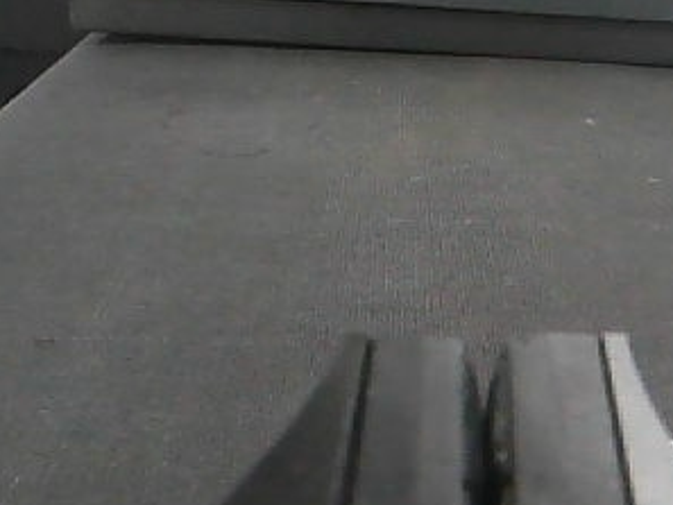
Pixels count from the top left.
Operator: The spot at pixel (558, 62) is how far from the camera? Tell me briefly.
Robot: From where the picture was taken, the spot at pixel (558, 62) is about 36.3 inches away.
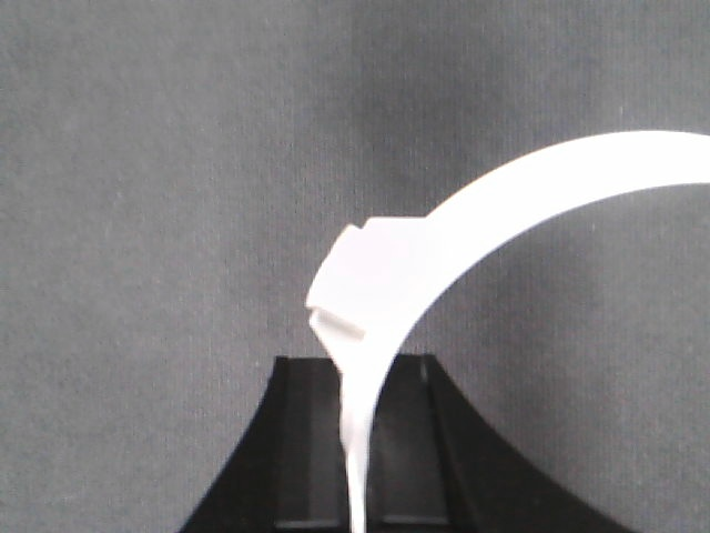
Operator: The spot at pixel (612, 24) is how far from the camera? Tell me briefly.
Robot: From where the picture was taken, the spot at pixel (612, 24) is about 9.6 inches away.
